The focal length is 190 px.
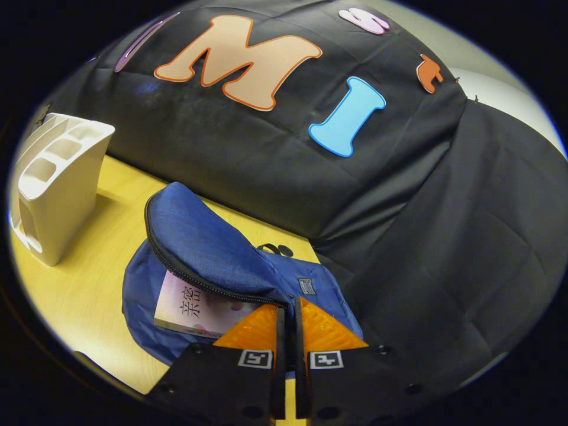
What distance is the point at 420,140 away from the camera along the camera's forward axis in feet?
1.824

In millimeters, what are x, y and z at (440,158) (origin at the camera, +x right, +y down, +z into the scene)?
(708, -290, 613)

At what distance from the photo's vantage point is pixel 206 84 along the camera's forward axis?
0.341 m

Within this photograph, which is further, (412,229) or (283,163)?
(412,229)

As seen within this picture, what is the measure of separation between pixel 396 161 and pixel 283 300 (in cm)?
68.6

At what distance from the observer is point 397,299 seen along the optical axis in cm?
64.1

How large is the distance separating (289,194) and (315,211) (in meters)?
0.120

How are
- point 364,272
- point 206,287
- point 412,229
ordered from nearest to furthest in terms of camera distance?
point 206,287
point 412,229
point 364,272

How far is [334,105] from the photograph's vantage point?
0.451 metres

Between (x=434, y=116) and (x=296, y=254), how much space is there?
862 mm

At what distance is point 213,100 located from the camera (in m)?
0.377

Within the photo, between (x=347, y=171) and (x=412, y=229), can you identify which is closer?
(x=347, y=171)

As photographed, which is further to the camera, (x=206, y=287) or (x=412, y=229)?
(x=412, y=229)

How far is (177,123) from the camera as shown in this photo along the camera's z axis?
1.287ft

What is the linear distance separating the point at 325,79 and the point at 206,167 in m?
0.441

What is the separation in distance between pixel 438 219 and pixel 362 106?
1.940 feet

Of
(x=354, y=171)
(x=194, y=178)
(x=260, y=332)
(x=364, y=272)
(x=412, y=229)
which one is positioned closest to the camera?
(x=260, y=332)

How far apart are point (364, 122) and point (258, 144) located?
0.338m

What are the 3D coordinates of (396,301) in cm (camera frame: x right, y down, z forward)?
(48.8, 44.0, 64.2)

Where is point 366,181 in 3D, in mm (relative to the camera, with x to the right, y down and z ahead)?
(285, -124, 609)

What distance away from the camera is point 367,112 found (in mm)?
474

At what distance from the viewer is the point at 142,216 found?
326mm

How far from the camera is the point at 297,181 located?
1.868 ft
